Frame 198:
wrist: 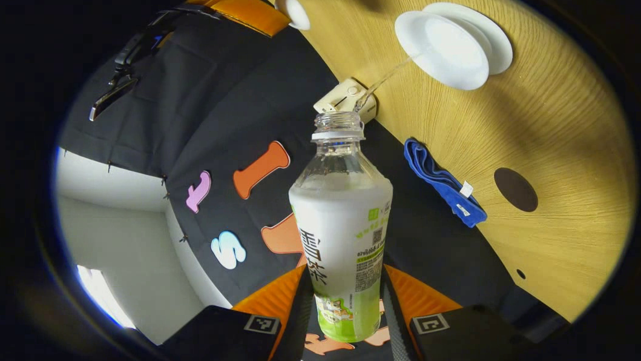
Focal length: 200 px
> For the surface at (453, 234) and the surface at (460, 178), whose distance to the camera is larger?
the surface at (453, 234)
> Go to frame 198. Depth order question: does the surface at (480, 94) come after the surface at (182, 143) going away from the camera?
no
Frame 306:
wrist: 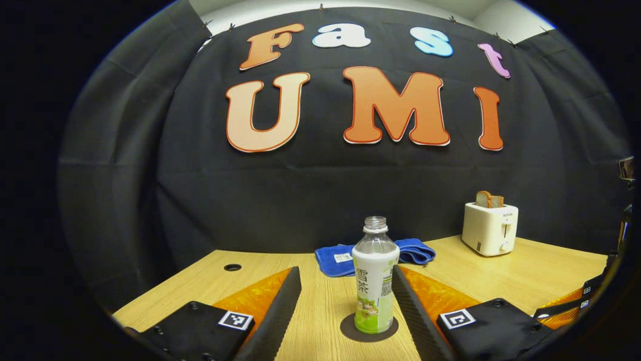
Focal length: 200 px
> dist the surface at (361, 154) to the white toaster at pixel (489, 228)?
44.3 centimetres
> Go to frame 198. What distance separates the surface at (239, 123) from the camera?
67.8 centimetres
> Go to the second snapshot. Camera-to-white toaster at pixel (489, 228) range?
35.8 centimetres
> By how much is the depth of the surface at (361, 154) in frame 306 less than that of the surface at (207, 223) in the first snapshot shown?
31.2 centimetres
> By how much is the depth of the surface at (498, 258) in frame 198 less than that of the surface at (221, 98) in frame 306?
20.0 centimetres
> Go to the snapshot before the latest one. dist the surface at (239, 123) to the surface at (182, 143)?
35.6 centimetres
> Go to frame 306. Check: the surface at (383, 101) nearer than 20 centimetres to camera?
no
